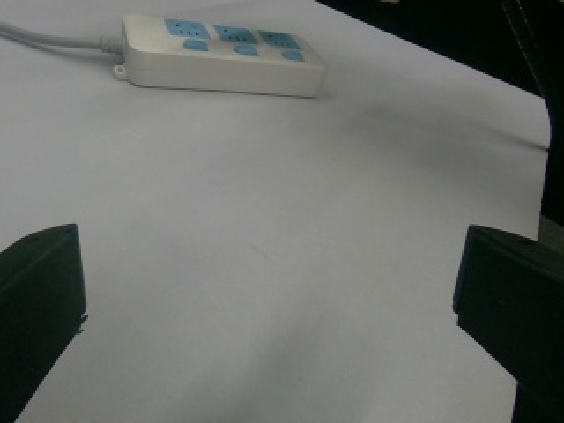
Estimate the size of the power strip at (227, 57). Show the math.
True span ≈ 16.5 cm
Edge pixels: (123, 49), (326, 65)
Span in the image = sqrt((326 - 123)^2 + (65 - 49)^2) = 204 px
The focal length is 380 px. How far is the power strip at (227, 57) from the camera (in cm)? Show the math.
Distance from the camera = focal length * true span / span in the image = 380 * 16.5 / 204 = 30.7 cm
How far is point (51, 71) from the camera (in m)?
0.28
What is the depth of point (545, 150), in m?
0.37
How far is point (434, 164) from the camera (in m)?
0.30
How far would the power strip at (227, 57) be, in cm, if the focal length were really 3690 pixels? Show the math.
Distance from the camera = focal length * true span / span in the image = 3690 * 16.5 / 204 = 298.5 cm
